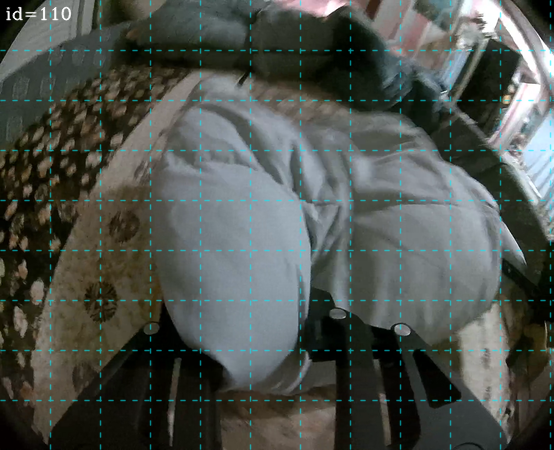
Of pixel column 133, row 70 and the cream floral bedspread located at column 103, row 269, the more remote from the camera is pixel column 133, row 70.
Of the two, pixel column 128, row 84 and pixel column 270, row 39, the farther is pixel column 270, row 39.
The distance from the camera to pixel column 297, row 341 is 7.8 cm.
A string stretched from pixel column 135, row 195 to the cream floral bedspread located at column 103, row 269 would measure 11.4 cm.
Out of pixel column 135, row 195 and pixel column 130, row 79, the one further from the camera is pixel column 130, row 79.
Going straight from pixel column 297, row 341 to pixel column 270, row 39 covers 86.5 cm.
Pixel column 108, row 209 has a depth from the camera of 22.7 cm.
